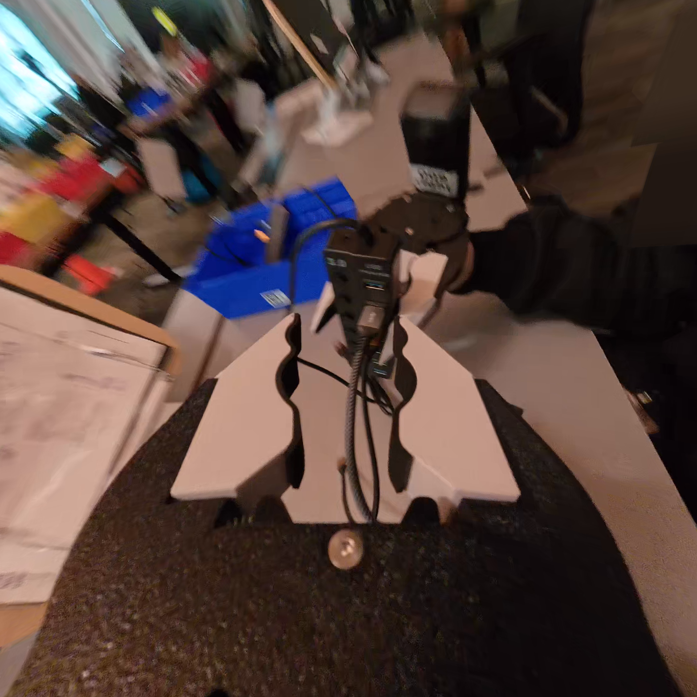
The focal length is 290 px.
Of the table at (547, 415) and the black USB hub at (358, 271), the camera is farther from the table.
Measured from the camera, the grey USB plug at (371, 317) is 0.199 meters away.
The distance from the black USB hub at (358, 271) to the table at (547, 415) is 0.264 meters.
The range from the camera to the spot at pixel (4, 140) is 4.490 meters.
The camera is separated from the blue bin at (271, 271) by 0.467 meters.
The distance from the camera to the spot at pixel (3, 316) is 0.323 meters.
